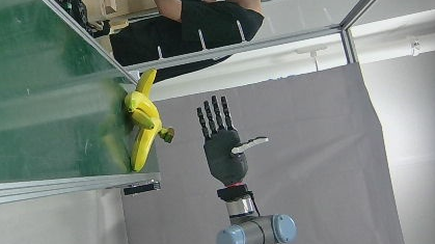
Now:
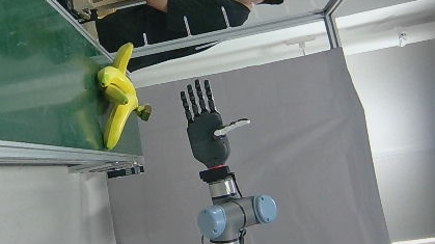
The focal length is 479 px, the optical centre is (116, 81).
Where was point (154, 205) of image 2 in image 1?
[169, 219]
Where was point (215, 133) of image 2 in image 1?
[232, 151]
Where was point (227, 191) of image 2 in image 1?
[245, 209]
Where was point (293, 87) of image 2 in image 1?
[309, 102]
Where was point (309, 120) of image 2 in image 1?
[326, 136]
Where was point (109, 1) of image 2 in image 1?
[121, 12]
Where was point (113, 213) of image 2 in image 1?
[128, 227]
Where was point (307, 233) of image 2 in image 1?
out of view
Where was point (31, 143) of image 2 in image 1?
[63, 178]
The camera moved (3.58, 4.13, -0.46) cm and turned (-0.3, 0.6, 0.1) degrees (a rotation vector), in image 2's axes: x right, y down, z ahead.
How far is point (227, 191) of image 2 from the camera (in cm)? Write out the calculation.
In image 1: (245, 209)
Lens distortion: small
Corrected for the turn = (245, 209) rotated by (0.3, -0.6, -0.1) degrees = (240, 206)
Shift in y = 206 - 191 = 15 px
Pixels from centre = 206 - 81 = 125 px
Depth = (focal length × move down - pixels from centre × move ahead) / shift = (479 × 4.13 - 125 × (-0.46)) / 15 = (1978.27 - (-57.5)) / 15 = 2035.77 / 15 = 135.7 cm
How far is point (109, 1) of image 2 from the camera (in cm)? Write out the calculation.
In image 1: (121, 12)
Lens distortion: small
Corrected for the turn = (121, 12) rotated by (0.3, -0.6, -0.1) degrees = (116, 9)
Shift in y = 9 - 1 = 8 px, too small to triangulate
Depth by eye ≈ 239.4 cm
